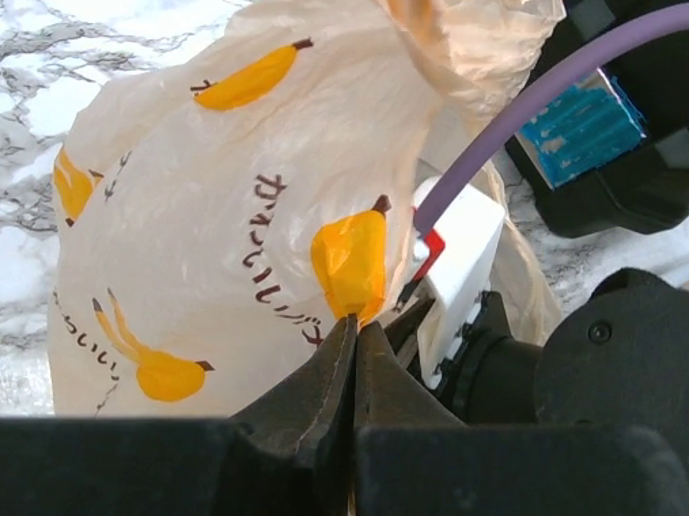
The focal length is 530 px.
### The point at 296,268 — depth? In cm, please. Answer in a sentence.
The estimated depth of the point at 296,268 from the camera is 15.3 centimeters.

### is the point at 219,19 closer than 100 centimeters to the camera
yes

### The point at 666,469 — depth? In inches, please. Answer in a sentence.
The estimated depth of the point at 666,469 from the camera is 1.2 inches.

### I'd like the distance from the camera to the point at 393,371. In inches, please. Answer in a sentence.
The estimated depth of the point at 393,371 from the camera is 4.0 inches.

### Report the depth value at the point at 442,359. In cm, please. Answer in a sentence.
In camera coordinates, the point at 442,359 has a depth of 20.9 centimeters.

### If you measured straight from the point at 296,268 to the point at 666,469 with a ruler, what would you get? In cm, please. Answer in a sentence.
As the crow flies, the point at 296,268 to the point at 666,469 is 12.7 centimeters.

